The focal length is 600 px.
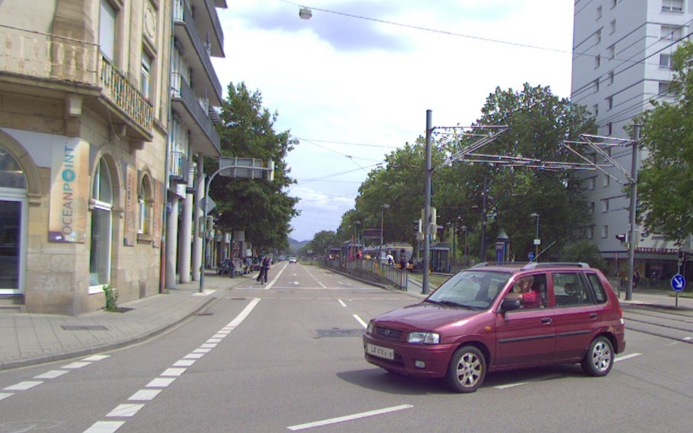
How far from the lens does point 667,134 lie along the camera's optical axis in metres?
49.9

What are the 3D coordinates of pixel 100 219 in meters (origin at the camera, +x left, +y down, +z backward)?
(6.66, 0.09, -16.64)

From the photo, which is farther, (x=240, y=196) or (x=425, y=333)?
(x=240, y=196)

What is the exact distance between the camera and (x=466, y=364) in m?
6.99

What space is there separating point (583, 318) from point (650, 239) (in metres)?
59.0

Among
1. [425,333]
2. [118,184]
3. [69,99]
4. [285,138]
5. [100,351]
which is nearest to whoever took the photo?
[425,333]

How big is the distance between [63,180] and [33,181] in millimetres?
576

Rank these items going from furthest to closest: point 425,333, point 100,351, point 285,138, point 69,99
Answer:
point 285,138
point 69,99
point 100,351
point 425,333

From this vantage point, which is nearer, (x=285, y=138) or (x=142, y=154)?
(x=142, y=154)

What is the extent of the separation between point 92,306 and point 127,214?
363cm

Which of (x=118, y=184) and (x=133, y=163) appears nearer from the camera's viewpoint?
(x=118, y=184)

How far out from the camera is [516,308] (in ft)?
24.6

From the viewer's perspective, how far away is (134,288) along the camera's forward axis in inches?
738

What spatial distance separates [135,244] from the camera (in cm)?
1878

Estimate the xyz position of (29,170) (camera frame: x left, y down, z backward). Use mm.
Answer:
(6683, -906, -13084)

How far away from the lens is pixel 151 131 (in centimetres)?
2063

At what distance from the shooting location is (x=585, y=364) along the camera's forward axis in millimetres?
8726

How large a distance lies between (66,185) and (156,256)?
8580 mm

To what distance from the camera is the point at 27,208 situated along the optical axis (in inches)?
514

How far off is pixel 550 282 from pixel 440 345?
225 centimetres

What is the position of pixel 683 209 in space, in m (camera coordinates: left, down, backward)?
(-29.46, -0.57, -51.75)

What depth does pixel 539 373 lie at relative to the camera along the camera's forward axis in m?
7.86

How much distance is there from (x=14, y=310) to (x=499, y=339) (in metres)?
10.2
